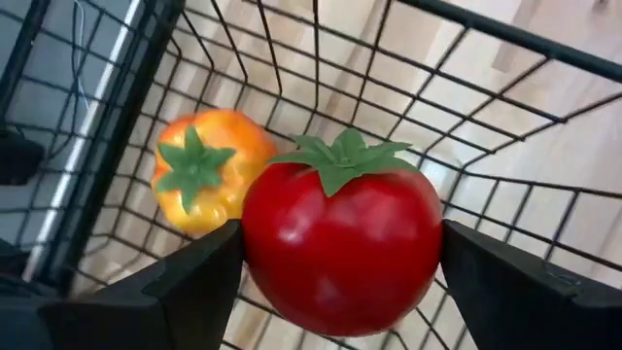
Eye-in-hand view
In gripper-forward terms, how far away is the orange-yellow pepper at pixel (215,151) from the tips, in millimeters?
70 mm.
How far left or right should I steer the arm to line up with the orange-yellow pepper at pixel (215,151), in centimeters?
Left: 6.4 cm.
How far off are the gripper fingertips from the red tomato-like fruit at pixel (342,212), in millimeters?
24 mm.
